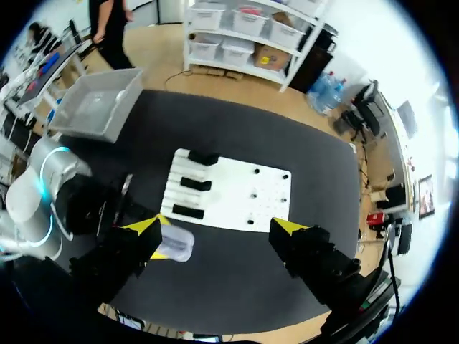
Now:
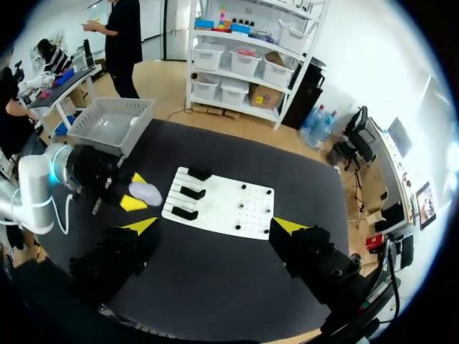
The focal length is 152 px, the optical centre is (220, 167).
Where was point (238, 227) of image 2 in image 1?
[251, 222]
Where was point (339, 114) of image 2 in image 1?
[349, 82]
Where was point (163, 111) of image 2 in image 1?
[159, 76]
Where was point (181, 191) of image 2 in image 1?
[181, 182]
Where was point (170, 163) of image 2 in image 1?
[166, 145]
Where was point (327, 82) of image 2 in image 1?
[338, 49]
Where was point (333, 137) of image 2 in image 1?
[341, 105]
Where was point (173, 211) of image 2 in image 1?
[174, 210]
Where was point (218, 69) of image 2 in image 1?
[219, 28]
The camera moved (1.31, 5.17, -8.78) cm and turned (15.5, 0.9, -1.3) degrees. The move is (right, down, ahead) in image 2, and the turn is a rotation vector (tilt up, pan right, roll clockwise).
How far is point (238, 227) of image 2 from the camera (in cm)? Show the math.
Same point in image 1: (251, 222)
Lens distortion: small
With the camera's turn undone = (251, 222) rotated by (-15.5, -0.9, 1.3) degrees = (251, 276)
Shift in y = 276 - 227 = 49 px
Pixels from centre = 276 - 167 = 109 px
Depth = (focal length * move down - pixels from centre * move ahead) / shift = (152 * 5.17 - 109 * (-8.78)) / 49 = (785.84 - (-957.02)) / 49 = 1742.86 / 49 = 35.6 cm
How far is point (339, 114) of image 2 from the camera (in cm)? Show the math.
Same point in image 1: (349, 82)
Lens distortion: too large to triangulate
Depth: about 166.5 cm
